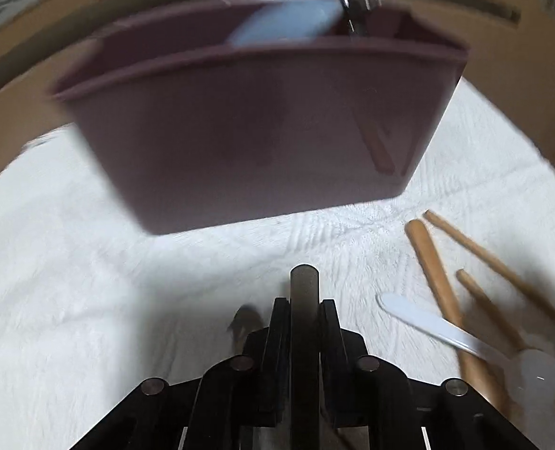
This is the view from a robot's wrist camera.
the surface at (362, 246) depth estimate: 0.16m
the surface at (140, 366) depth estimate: 0.12m
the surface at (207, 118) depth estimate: 0.11m
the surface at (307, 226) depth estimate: 0.16m
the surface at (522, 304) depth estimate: 0.13m
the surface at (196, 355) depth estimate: 0.13m
